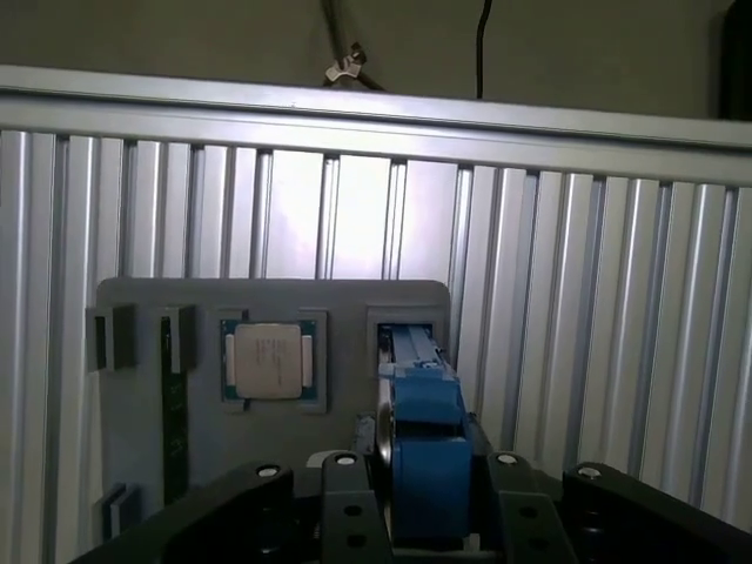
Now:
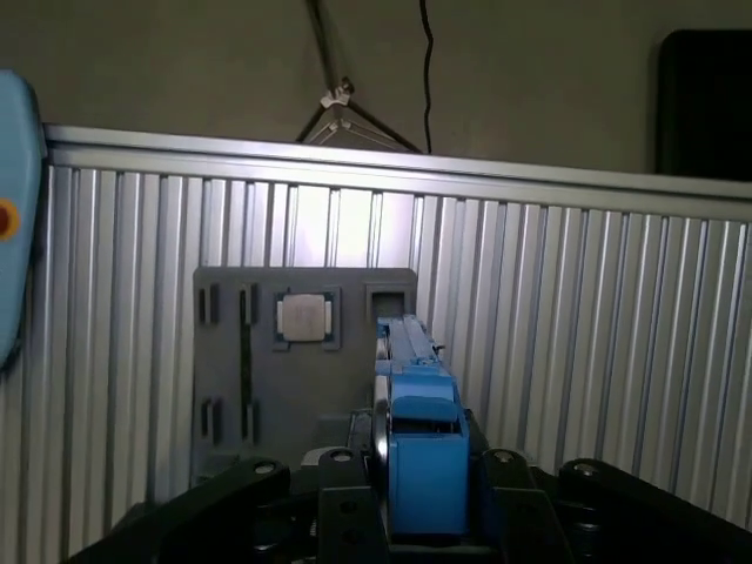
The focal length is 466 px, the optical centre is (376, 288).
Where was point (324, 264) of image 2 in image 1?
[315, 275]
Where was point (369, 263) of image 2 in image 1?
[385, 274]
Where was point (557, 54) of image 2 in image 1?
[602, 28]
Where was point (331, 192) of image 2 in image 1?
[326, 160]
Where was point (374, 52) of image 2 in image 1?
[390, 28]
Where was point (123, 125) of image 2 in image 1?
hidden
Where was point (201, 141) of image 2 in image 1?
[120, 81]
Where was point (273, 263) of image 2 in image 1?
[234, 273]
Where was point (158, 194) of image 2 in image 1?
[54, 165]
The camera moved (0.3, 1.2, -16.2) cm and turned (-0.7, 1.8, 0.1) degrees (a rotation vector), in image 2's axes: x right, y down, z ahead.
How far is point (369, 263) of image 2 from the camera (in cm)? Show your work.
Same point in image 1: (385, 274)
Lens distortion: small
Corrected for the turn = (385, 274) rotated by (0.7, -1.8, -0.1) degrees = (370, 268)
Parallax in y = 268 - 263 = 5 px, too small to triangulate
Depth ≈ 43.5 cm
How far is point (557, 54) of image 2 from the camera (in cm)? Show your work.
Same point in image 1: (602, 28)
Lens distortion: small
Corrected for the turn = (602, 28) rotated by (0.7, -1.8, -0.1) degrees = (585, 24)
Parallax in y = 24 - 54 = -30 px
Pixels from centre = 24 - 288 = -264 px
Depth = (focal length * move down - pixels from centre * move ahead) / parallax = (466 * 1.2 - (-264) * (-16.2)) / (-30) = (559.2 - 4276.8) / (-30) = -3717.6 / (-30) = 123.9 cm
